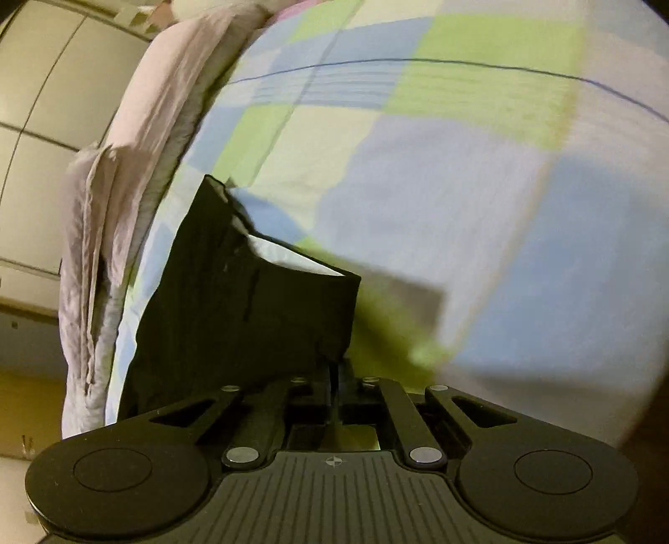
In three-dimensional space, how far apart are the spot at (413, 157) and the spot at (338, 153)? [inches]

approx 3.5 inches

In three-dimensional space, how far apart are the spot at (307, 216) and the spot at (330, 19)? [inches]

approx 15.5 inches

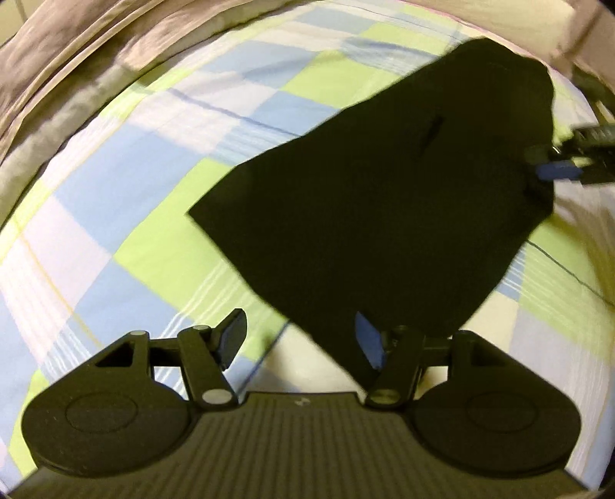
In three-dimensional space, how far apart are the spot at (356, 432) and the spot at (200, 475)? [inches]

approx 1.4 inches

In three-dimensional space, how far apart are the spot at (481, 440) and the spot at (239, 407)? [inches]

approx 2.3 inches

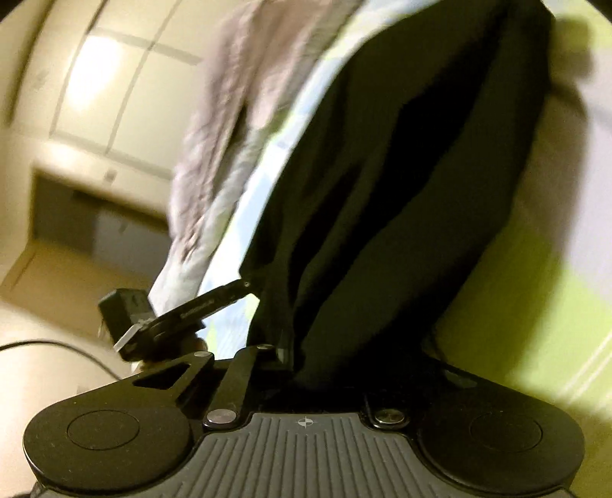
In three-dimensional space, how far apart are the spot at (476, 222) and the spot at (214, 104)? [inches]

approx 25.7 inches

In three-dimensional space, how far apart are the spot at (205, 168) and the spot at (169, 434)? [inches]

approx 27.3 inches

